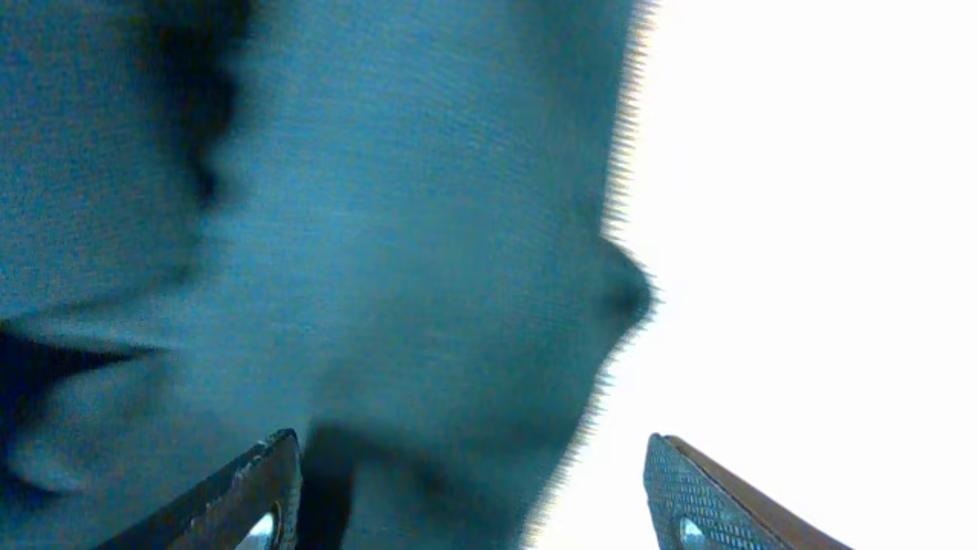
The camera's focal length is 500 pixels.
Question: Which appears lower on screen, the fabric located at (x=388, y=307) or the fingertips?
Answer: In the photo, the fingertips appear lower than the fabric located at (x=388, y=307).

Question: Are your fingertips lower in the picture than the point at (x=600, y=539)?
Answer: No.

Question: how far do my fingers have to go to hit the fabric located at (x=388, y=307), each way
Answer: Estimate: 2.7 cm to the left, 0.5 cm up and 5.0 cm forward.

